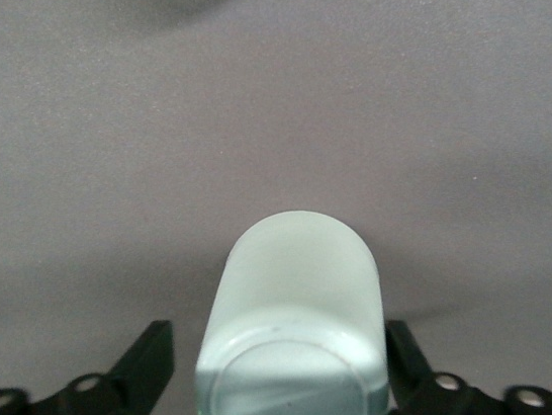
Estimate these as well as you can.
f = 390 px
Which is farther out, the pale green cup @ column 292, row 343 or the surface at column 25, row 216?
the surface at column 25, row 216
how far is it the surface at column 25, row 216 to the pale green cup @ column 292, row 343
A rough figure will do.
154 mm
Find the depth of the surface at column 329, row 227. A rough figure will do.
171 mm
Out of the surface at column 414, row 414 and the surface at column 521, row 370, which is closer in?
the surface at column 414, row 414
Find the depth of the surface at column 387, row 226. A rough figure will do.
181 mm
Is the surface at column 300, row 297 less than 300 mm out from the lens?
yes
